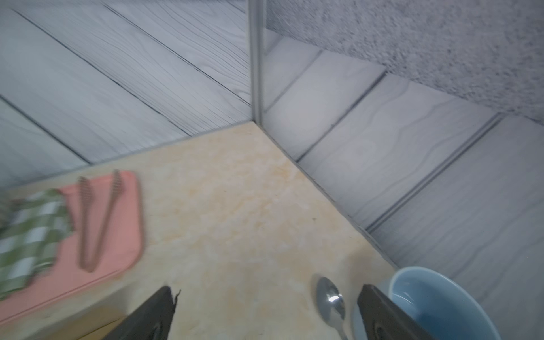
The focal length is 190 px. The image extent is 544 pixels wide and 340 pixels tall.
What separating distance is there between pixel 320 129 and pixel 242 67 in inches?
9.92

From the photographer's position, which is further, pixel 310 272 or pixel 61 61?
pixel 61 61

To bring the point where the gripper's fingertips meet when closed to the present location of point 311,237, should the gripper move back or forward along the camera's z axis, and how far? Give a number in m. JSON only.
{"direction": "forward", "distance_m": 0.202}

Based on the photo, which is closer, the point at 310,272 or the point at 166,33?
the point at 310,272

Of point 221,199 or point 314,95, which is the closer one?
point 221,199

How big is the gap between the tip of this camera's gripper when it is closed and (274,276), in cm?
21.6

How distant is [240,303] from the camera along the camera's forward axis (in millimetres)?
297

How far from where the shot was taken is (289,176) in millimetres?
349

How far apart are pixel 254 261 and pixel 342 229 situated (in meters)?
0.146

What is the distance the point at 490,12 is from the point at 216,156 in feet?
1.529

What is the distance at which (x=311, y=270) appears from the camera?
281 mm

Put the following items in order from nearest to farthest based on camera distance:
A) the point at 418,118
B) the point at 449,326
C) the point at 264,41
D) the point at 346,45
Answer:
the point at 449,326
the point at 418,118
the point at 346,45
the point at 264,41

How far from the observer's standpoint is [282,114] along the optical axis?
0.475 metres

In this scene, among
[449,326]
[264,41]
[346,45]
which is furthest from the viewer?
[264,41]

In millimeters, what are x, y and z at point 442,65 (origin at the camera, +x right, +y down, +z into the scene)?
(250, -155, 274)

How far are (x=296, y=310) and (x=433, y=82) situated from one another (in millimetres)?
374

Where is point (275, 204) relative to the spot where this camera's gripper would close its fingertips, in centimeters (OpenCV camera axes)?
(1.1, -1.0, 23.8)

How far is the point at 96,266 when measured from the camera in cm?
36.5

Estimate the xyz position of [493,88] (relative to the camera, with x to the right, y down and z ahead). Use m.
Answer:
(0.286, -0.109, 0.242)

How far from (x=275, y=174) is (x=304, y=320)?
214mm

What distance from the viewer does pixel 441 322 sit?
0.218 metres

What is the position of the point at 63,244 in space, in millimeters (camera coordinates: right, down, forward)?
(-399, 116, 370)

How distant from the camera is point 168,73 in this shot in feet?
1.569

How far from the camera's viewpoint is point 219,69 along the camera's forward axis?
48.3 centimetres

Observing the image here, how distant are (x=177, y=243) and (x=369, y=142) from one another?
1.288ft

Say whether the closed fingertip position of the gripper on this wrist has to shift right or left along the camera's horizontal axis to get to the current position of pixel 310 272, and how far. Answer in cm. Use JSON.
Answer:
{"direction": "right", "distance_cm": 6.1}

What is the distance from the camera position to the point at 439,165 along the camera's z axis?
0.277m
